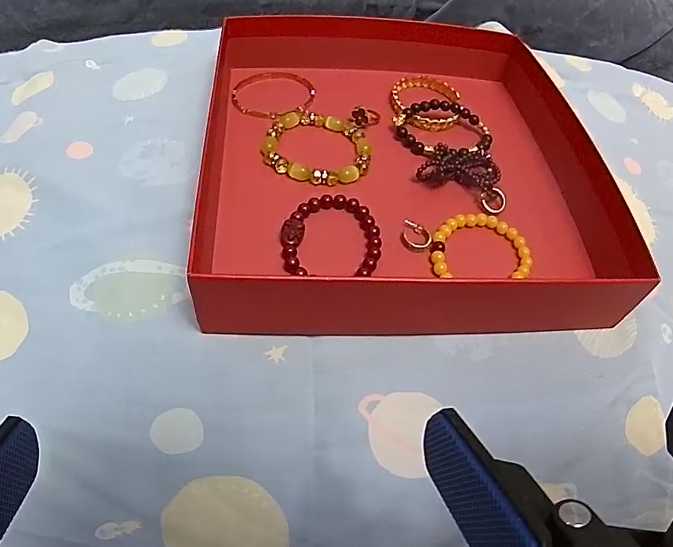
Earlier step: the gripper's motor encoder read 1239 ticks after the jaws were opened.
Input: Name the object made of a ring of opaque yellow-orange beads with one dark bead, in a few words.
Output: a yellow beaded bracelet
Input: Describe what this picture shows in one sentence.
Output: An open red box holding several bracelets and other small accessories sits on a light blue cloth with a space-themed print, with dark gripper fingers at the bottom of the view.
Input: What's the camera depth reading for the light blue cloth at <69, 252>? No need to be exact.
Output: Around 243 millimetres
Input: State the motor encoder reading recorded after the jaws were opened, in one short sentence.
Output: The motor encoder read 1239 ticks.
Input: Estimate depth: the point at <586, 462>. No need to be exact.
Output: Around 210 millimetres
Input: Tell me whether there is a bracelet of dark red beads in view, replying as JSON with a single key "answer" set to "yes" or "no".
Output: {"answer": "yes"}
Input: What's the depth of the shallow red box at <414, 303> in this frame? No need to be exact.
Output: Around 213 millimetres
